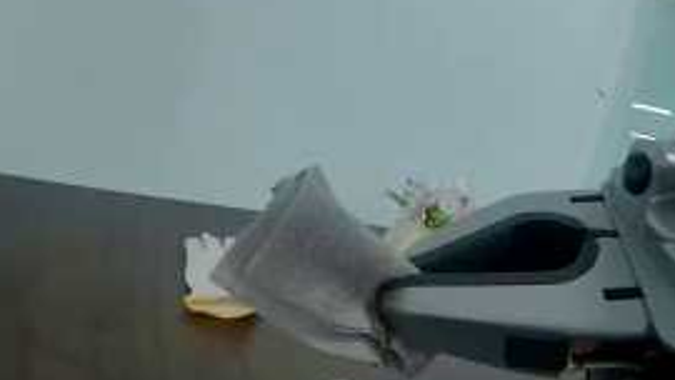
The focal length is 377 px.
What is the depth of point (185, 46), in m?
0.592
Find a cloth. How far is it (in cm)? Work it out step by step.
Location: (306, 270)
Endpoints: (294, 335), (381, 238)
Span in the image = √((381 − 294)² + (335 − 238)²) = 130 px
Physical span ≈ 5.2 cm
Distance = focal length × physical span ÷ span in the image = 377 × 5.2 ÷ 130 = 15.1 cm
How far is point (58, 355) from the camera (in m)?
0.240
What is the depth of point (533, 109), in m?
1.177
